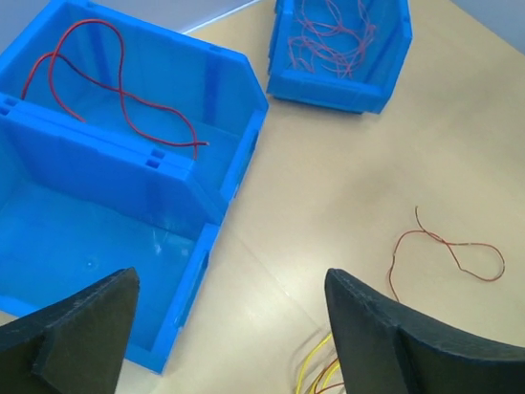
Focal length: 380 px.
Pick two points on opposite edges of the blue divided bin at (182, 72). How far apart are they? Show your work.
Actual size ~ 24.7 cm
Edges: (23, 32), (255, 147)
Size in the image = sqrt((255 - 23)**2 + (147 - 32)**2) = 259 px
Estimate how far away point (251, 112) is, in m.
0.424
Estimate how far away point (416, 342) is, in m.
0.074
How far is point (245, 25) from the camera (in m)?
0.558
